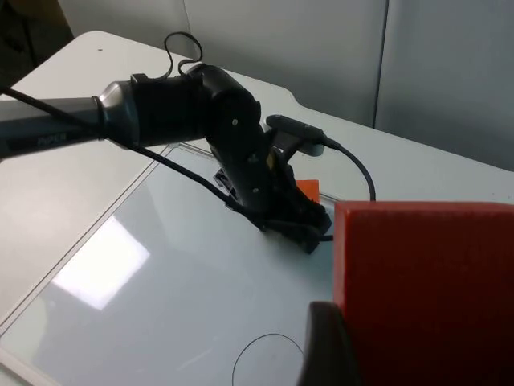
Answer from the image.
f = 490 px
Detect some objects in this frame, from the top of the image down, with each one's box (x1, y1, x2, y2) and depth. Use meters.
- whiteboard: [0, 166, 333, 386], 0.619 m
- orange block: [334, 202, 514, 386], 0.101 m

